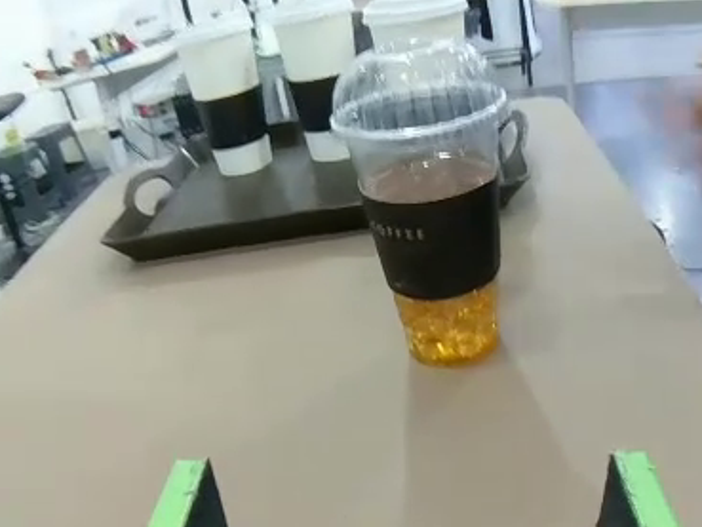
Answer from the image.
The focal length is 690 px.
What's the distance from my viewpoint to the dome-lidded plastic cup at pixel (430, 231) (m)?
around 0.343 m
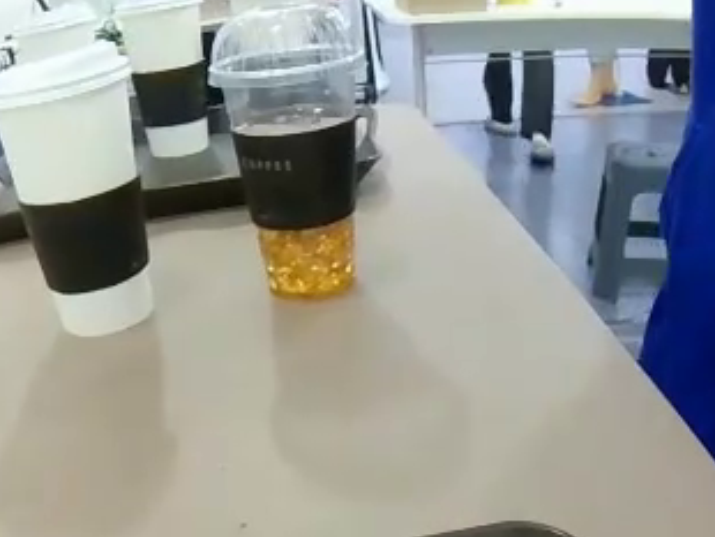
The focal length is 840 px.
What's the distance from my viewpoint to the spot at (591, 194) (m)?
around 3.240 m
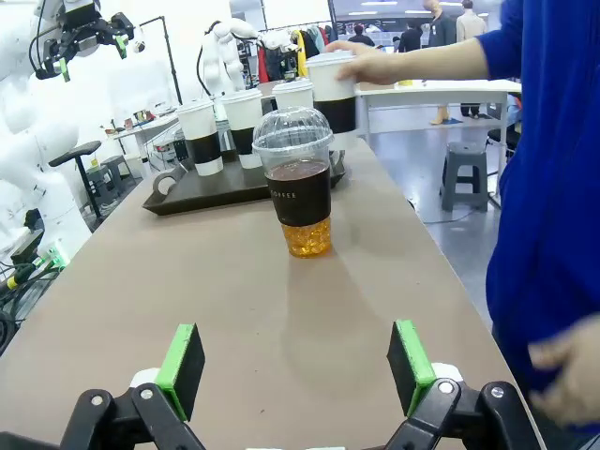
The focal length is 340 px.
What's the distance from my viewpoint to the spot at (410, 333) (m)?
around 0.119 m
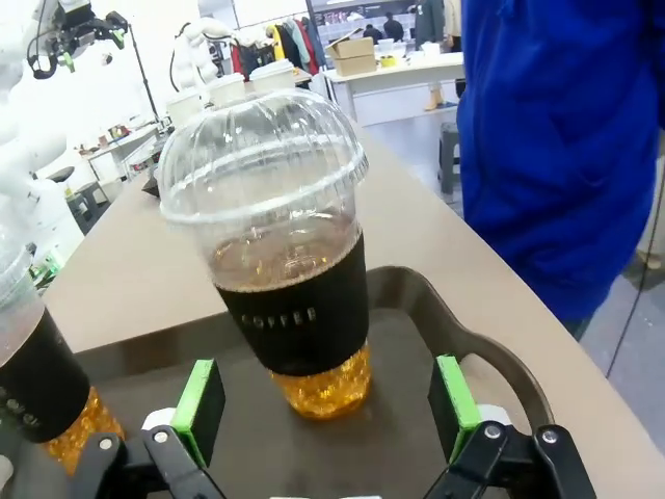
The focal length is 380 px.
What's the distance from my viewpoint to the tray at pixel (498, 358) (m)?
around 0.192 m
